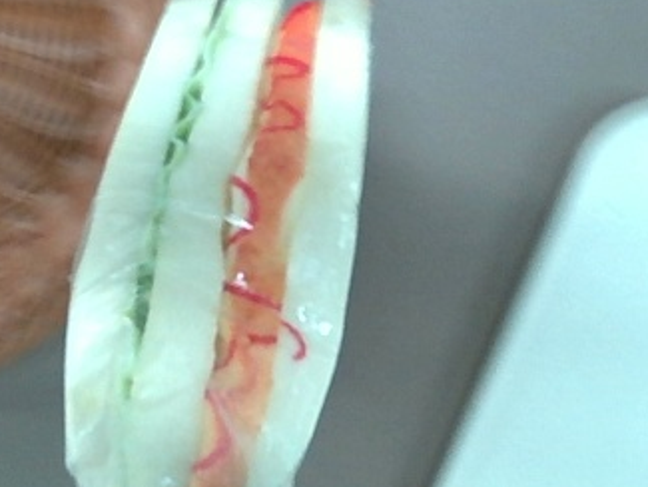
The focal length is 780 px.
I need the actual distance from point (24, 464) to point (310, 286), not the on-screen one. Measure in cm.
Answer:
About 27.0 centimetres apart.
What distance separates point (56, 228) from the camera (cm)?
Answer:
The camera is 28.5 centimetres from point (56, 228).
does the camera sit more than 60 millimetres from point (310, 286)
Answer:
Yes
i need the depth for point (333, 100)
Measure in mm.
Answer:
About 162 millimetres from the camera.
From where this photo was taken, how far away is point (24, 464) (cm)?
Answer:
About 35.4 centimetres.
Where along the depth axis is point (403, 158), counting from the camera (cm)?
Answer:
Roughly 32.0 centimetres.
